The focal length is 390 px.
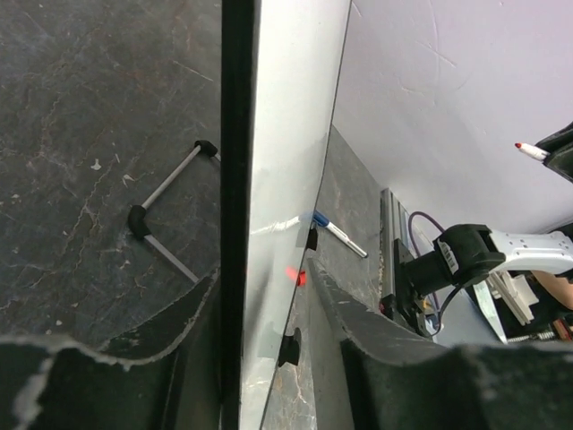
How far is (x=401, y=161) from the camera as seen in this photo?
883 mm

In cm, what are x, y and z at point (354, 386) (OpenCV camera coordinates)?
(0.8, 2.0, 4.6)

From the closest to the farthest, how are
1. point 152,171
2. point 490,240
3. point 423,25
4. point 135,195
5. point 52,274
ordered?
point 52,274 < point 135,195 < point 152,171 < point 490,240 < point 423,25

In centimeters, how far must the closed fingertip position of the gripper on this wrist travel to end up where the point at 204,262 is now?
17.5

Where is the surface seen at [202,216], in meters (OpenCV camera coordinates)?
(-0.074, 0.001, 0.340)

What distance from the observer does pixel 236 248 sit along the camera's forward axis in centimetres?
8.4

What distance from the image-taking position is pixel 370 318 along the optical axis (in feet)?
0.292

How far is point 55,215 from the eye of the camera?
23.0 centimetres

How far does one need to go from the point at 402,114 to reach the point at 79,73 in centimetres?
67.0

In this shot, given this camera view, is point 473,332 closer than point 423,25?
No

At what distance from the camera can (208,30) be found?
0.559 meters

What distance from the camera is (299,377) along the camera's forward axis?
13.05 inches

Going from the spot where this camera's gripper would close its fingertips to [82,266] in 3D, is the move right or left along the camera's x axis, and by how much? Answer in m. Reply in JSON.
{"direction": "left", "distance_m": 0.116}

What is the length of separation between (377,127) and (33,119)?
713mm

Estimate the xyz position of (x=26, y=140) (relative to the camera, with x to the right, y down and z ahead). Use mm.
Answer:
(-166, -48, 240)

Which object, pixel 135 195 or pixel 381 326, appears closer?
pixel 381 326

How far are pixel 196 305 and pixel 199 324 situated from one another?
12 millimetres

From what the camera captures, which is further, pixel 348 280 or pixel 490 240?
pixel 490 240

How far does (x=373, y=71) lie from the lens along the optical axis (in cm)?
79.2

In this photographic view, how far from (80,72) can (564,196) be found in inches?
37.44

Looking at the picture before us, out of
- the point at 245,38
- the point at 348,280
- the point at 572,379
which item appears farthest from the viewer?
the point at 348,280

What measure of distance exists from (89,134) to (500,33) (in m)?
0.748

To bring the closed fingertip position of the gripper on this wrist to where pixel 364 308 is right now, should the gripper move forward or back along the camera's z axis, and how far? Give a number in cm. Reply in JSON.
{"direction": "back", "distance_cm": 5.3}

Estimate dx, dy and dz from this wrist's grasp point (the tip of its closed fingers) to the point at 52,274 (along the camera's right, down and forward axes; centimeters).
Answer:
(-12.4, 1.4, 6.2)

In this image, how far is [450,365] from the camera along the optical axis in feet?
0.108

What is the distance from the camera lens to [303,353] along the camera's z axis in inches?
13.88

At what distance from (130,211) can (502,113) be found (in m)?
0.781
